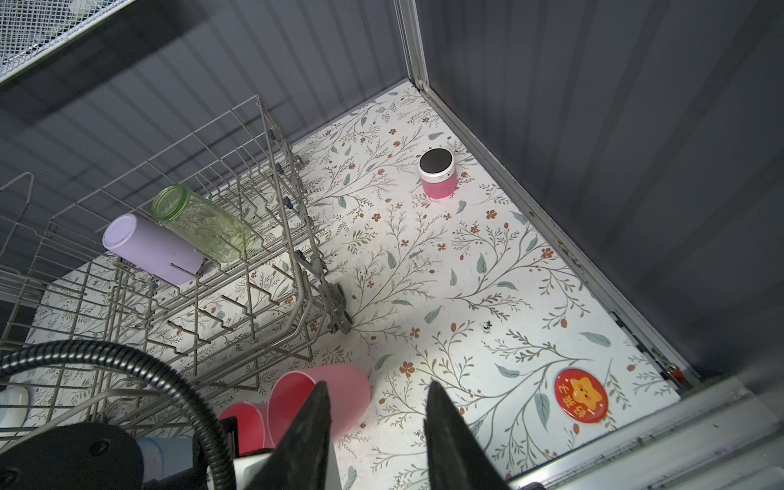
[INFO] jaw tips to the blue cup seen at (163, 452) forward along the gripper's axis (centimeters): 10.0
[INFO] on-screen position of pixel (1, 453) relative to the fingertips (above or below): below
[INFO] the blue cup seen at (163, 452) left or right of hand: left
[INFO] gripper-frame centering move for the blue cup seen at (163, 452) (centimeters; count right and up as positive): [-21.8, -22.4]
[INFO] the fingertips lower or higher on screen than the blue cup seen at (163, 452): higher
